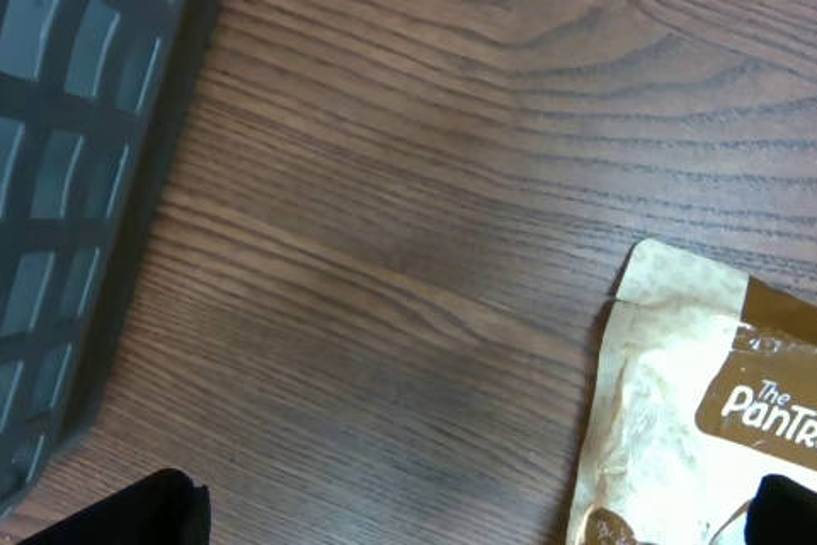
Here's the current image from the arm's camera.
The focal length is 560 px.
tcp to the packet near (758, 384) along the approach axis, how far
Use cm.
About 9.7 centimeters.

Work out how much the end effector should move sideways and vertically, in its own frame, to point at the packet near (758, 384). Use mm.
Right 108 millimeters, down 40 millimeters.

